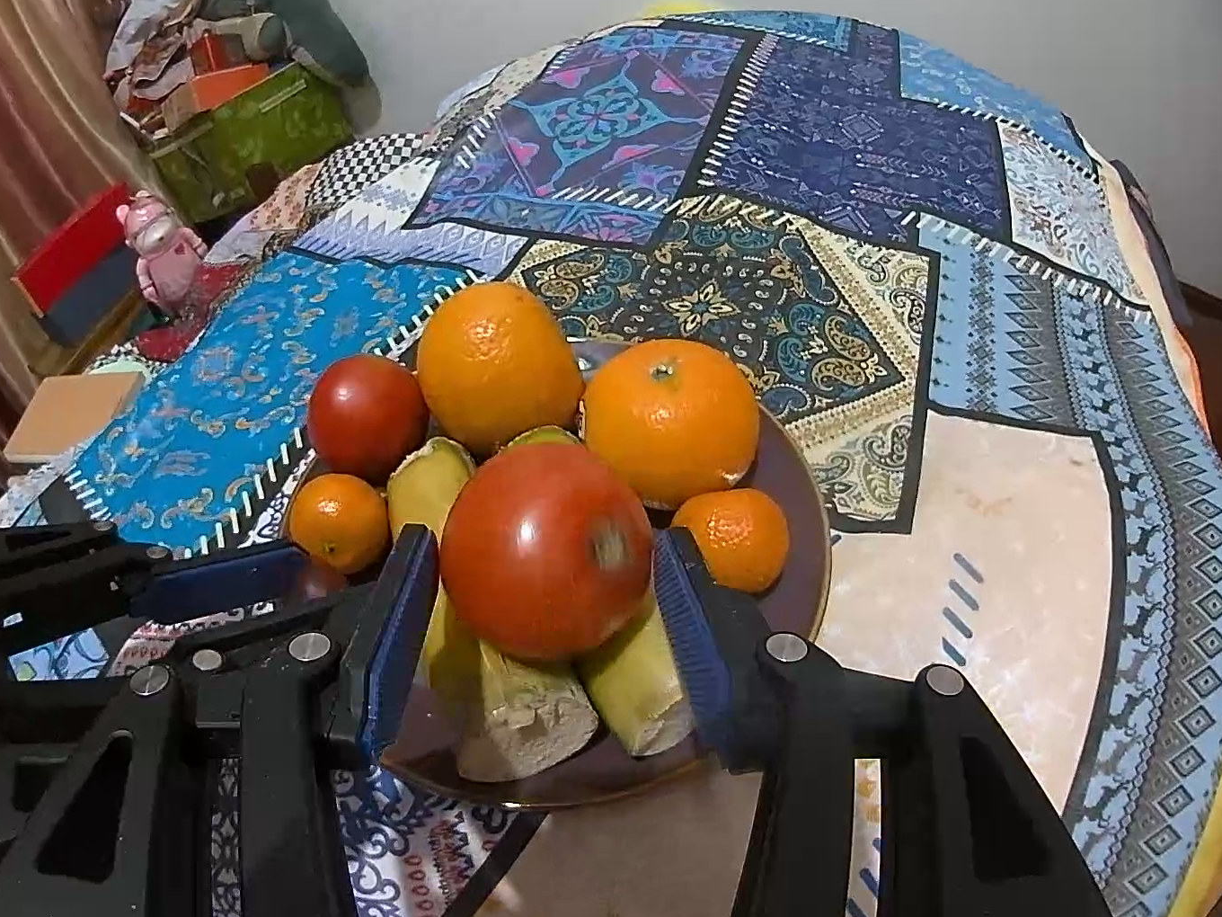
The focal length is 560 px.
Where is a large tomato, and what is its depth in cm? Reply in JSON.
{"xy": [548, 535], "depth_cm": 10.7}
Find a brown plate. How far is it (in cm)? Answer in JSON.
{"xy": [423, 754], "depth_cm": 13.2}
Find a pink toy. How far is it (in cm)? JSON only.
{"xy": [169, 251], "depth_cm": 76.3}
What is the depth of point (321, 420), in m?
0.19
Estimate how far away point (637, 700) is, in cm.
11.6
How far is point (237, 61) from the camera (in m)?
1.12
